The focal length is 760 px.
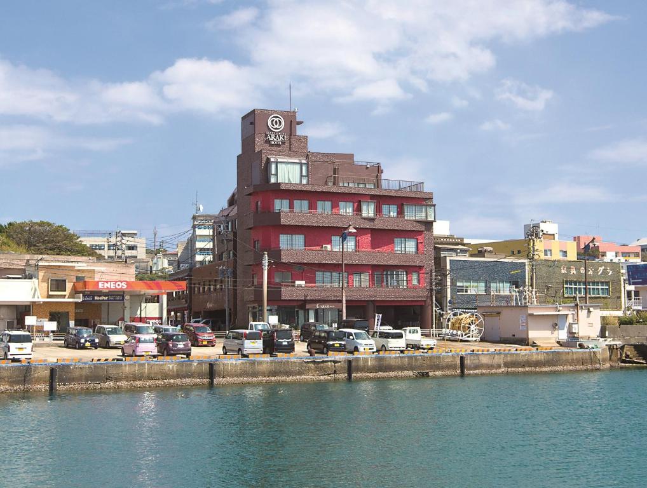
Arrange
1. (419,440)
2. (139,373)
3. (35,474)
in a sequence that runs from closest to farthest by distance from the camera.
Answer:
1. (35,474)
2. (419,440)
3. (139,373)

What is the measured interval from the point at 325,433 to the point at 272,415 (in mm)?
5638

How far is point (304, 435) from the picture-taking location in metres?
38.5

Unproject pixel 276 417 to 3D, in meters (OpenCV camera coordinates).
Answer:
(-2.70, 9.90, 43.09)

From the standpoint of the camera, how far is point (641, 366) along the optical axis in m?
73.9

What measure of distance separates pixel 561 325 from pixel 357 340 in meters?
28.3

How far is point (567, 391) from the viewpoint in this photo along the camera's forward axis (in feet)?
180

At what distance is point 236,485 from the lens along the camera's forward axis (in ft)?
98.7

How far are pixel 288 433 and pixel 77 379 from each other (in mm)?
18009

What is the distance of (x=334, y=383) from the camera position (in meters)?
56.7

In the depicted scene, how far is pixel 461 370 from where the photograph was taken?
204ft

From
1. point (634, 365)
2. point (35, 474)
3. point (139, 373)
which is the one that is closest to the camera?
point (35, 474)

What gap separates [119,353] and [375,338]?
21.8 metres

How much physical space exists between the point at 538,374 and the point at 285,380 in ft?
76.3

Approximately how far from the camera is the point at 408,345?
67.1 m

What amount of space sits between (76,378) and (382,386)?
21.4m

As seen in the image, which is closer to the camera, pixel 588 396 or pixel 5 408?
pixel 5 408

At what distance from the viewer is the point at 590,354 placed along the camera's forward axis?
70125 millimetres

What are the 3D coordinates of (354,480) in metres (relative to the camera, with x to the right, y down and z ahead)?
(1.24, 9.53, 30.55)

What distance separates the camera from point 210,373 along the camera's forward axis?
54.0m

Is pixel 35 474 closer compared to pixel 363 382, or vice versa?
pixel 35 474

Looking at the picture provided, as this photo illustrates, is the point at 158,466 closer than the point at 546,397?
Yes

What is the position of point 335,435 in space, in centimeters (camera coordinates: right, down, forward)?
(60, 975, 3853)
